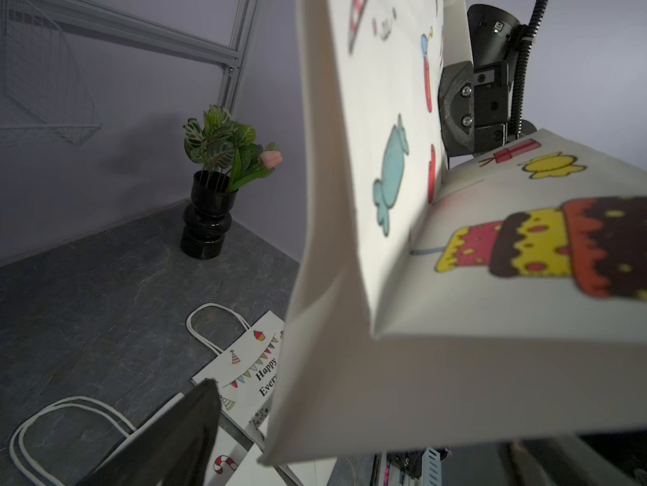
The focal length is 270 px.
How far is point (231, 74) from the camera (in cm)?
70.7
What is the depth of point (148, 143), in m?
0.610
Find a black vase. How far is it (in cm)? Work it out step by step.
Location: (206, 215)
Edges: (197, 258), (218, 174)
Size in pixels = sqrt((218 - 197)^2 + (258 - 174)^2) = 87 px
Real size: about 19.3 cm
Distance from the camera = focal length * real size / size in pixels = 270 * 19.3 / 87 = 59.9 cm
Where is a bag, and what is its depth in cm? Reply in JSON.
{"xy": [244, 367], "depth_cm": 50.6}
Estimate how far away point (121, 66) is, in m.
0.487
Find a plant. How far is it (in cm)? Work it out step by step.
Location: (219, 146)
Edges: (202, 164), (255, 130)
Size in pixels = sqrt((255 - 202)^2 + (164 - 130)^2) = 63 px
Real size: about 13.5 cm
Distance from the camera = focal length * real size / size in pixels = 270 * 13.5 / 63 = 57.9 cm
